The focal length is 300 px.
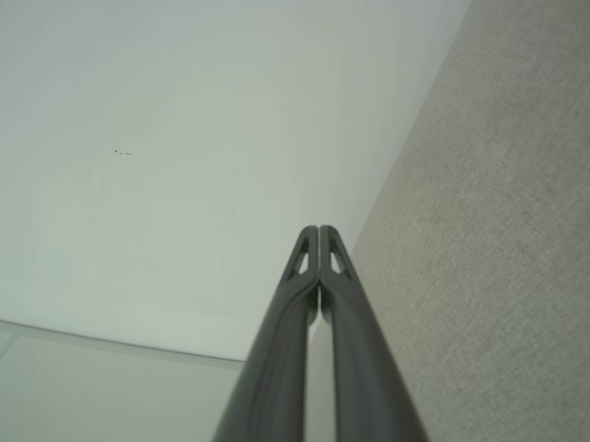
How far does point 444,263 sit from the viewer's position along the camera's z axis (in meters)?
0.232

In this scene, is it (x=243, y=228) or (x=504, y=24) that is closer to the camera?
(x=504, y=24)

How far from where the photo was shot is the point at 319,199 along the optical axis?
67.8cm

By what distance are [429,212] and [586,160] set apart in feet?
0.450

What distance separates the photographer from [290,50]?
522 millimetres

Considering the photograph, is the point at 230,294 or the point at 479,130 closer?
the point at 479,130

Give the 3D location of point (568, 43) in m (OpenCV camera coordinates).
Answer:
(0.166, -0.108, 0.162)

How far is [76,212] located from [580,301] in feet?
2.664

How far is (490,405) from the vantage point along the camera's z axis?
0.166 metres

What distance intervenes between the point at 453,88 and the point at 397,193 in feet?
0.417

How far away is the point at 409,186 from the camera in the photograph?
330 mm

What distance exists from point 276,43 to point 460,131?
39.3cm

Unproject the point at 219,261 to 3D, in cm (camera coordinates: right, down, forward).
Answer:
(-18.0, 9.8, 73.8)

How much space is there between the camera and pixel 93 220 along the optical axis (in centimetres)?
67.5

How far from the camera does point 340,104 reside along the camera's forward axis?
566mm

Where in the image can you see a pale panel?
(47, 392)

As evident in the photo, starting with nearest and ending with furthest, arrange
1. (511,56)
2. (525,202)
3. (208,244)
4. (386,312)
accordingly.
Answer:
(525,202) < (511,56) < (386,312) < (208,244)

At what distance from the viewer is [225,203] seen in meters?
0.689
